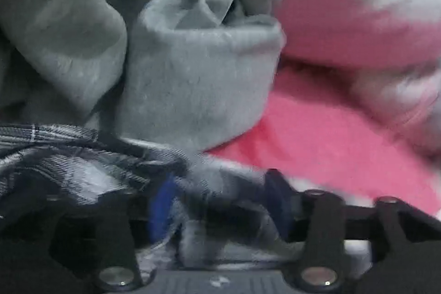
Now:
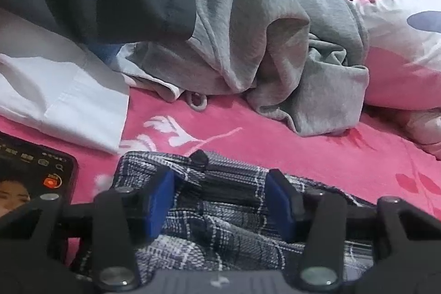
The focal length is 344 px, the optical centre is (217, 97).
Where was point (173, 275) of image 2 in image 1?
on the gripper
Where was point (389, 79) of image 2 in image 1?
[329, 30]
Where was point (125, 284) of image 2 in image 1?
on the gripper
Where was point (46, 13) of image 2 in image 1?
out of view
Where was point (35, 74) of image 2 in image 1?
out of view
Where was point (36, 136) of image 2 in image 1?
out of view
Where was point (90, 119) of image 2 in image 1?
out of view
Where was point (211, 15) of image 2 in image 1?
out of view
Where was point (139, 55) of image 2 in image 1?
out of view
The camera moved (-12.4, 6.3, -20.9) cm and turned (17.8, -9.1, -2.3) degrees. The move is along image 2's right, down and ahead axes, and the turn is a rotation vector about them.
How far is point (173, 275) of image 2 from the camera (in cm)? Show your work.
In image 1: it moves with the camera, so can't triangulate
Depth ≈ 6.1 cm
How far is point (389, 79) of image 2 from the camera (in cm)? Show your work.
In image 1: (329, 30)
Lens distortion: too large to triangulate
Depth ≈ 49.6 cm
